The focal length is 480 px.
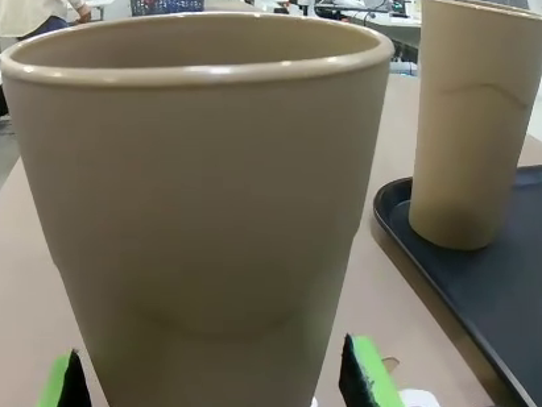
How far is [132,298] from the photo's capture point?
0.084 meters

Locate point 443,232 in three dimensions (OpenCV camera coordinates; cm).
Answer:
(11.6, 1.9, 30.6)

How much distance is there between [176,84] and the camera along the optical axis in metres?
0.061

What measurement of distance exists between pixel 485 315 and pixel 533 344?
1.32 inches

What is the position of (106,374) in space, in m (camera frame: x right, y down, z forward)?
(-0.039, 0.042, 0.107)

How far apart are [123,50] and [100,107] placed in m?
0.066

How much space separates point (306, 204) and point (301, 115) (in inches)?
0.65

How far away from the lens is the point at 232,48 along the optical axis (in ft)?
0.429

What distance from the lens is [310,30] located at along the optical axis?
0.119m

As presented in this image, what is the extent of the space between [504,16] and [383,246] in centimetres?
16.5

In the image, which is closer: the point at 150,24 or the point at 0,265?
the point at 150,24

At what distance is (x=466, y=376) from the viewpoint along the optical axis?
21.5cm

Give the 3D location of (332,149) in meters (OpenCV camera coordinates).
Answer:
(0.010, -0.009, 0.076)

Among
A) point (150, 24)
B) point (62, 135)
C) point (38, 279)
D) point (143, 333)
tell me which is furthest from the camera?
point (38, 279)

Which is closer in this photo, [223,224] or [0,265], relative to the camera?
[223,224]

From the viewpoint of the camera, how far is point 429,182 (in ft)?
0.984

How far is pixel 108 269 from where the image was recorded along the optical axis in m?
0.081

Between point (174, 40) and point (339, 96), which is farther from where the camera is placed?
point (174, 40)

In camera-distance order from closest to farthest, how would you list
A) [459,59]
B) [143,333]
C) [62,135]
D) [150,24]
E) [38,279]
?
[62,135] → [143,333] → [150,24] → [459,59] → [38,279]

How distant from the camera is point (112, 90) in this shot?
0.203 feet

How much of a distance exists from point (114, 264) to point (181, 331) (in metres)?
0.019

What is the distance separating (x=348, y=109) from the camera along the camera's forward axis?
0.245ft

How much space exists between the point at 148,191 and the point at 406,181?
1.074ft
